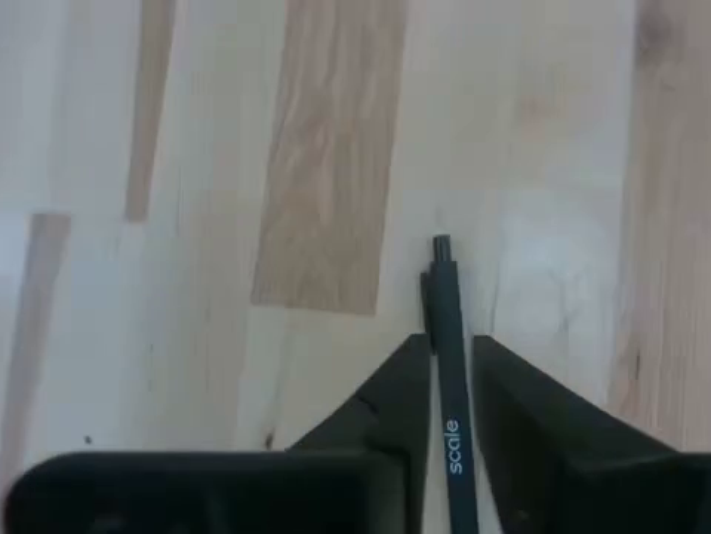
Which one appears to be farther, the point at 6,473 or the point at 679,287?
the point at 6,473

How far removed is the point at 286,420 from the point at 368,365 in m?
0.036

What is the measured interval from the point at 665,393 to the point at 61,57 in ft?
0.857

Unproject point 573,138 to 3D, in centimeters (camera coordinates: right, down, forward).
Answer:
(8.2, -4.8, 17.4)

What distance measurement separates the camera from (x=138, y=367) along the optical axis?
0.185 meters

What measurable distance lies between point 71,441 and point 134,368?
0.035 m

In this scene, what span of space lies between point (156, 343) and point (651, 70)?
0.212 meters

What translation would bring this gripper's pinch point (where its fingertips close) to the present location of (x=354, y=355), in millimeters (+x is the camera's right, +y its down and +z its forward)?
(-21, 13, 69)

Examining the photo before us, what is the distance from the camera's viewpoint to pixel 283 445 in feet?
0.582

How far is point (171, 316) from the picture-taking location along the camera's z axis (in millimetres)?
185

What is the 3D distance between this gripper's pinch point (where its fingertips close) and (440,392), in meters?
0.069

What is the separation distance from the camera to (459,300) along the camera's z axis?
172 mm

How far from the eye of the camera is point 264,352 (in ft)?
0.592

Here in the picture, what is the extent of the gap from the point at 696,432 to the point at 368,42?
7.45 inches

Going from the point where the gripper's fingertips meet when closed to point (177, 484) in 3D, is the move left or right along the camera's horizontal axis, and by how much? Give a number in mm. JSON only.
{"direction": "left", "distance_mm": 35}

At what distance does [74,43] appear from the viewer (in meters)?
0.197

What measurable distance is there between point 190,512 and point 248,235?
0.153 metres

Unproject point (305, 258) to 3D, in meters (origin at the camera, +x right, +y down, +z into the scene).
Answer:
(-0.018, -0.003, 0.181)

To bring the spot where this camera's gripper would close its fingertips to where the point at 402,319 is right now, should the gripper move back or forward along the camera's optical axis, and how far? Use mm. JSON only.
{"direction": "forward", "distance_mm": 68}

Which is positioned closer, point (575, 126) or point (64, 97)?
point (575, 126)

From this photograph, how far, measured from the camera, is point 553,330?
0.169 m

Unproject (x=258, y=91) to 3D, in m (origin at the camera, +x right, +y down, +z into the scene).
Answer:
(-0.036, -0.067, 0.188)

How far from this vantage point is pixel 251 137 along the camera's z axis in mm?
187

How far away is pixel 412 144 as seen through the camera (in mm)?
180
